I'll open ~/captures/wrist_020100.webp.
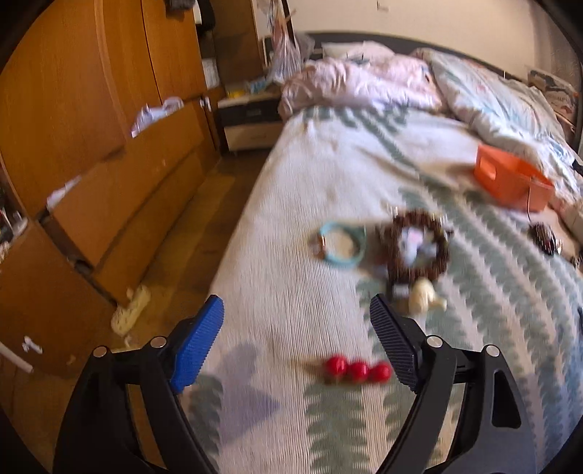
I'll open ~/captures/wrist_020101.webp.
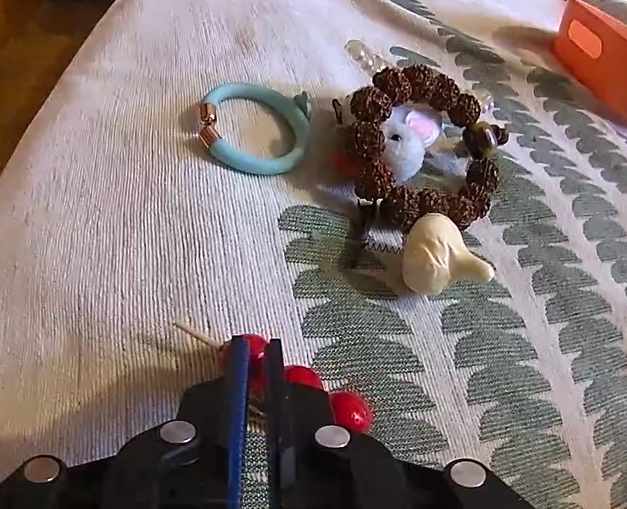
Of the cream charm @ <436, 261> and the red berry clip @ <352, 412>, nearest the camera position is the red berry clip.
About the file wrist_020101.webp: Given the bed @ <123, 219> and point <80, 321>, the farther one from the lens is the bed @ <123, 219>.
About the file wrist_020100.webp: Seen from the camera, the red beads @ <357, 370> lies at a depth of 5.6 inches.
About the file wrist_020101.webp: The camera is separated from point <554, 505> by 5.4 inches.
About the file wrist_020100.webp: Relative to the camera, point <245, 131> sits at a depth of 54.5 inches.
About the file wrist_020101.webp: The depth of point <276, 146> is 8.6 inches.
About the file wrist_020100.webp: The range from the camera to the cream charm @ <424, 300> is 6.8 inches.
